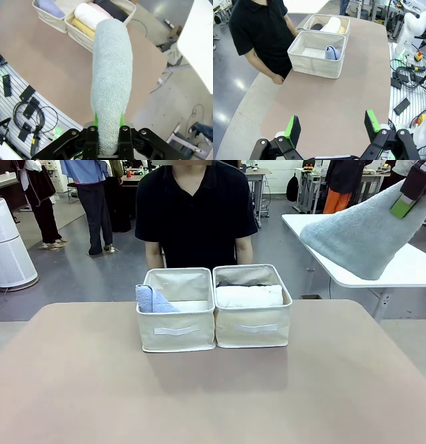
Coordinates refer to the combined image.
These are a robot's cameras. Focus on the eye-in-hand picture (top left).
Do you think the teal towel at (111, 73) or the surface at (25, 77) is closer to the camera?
teal towel at (111, 73)
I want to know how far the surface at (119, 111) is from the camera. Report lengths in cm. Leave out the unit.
11.9
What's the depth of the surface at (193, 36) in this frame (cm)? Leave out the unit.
73.3
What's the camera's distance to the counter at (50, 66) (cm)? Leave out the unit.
55.4
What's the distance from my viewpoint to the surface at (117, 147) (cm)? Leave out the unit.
9.4
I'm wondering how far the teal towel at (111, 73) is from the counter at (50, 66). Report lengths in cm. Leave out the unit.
51.5
